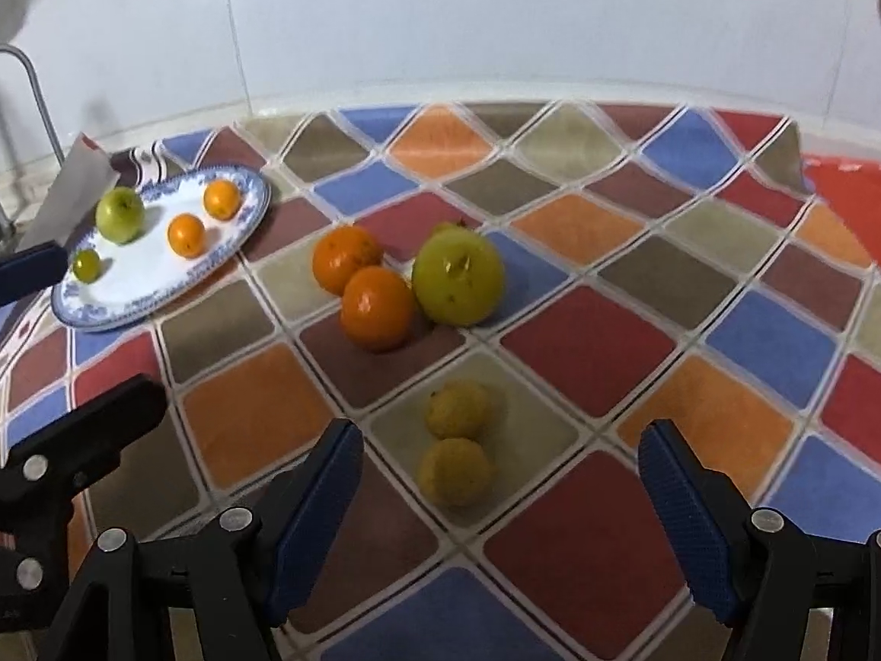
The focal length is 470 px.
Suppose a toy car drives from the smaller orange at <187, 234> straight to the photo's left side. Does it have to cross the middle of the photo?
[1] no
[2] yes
[1]
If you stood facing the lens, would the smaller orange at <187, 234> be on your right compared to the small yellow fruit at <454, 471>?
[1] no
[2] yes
[2]
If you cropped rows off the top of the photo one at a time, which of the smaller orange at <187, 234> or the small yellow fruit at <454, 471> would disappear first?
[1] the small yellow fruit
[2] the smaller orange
[2]
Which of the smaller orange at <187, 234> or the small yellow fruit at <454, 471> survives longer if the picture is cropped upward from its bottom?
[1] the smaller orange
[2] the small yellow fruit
[1]
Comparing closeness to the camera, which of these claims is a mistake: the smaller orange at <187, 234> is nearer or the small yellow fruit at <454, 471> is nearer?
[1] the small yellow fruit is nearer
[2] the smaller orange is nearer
[2]
